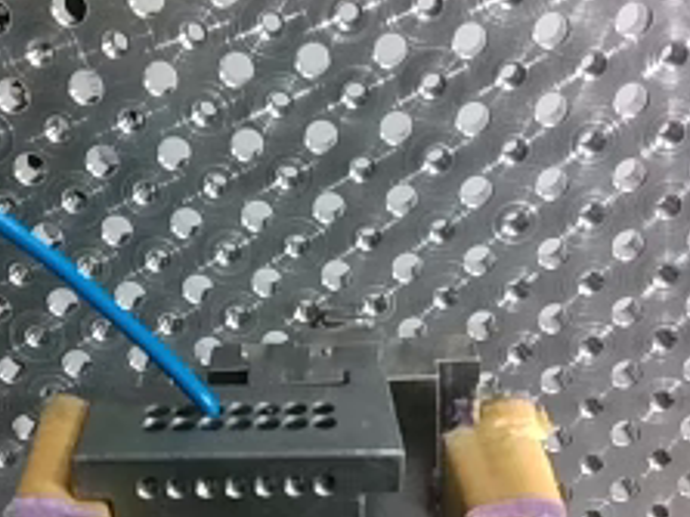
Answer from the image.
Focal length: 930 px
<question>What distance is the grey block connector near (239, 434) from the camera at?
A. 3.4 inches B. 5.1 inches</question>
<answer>B</answer>
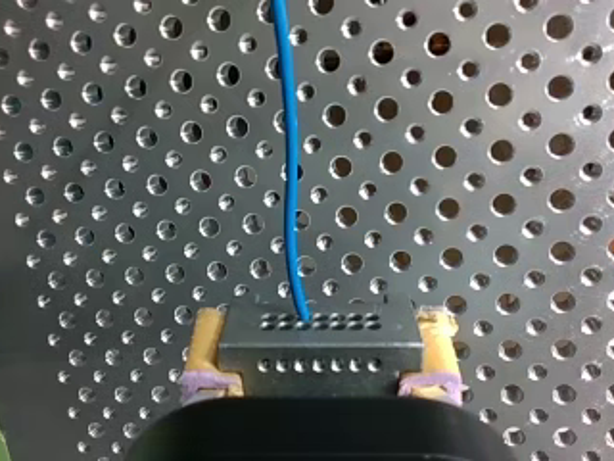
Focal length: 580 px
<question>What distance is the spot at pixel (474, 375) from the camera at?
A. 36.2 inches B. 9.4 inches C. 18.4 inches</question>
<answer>B</answer>
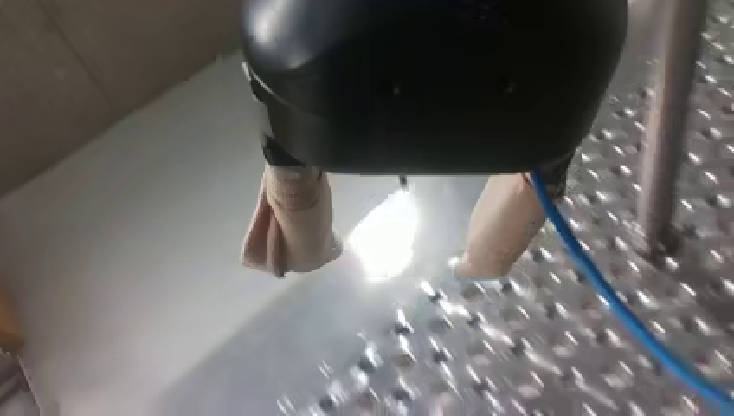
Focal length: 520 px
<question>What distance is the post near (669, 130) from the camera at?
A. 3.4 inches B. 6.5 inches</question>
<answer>B</answer>
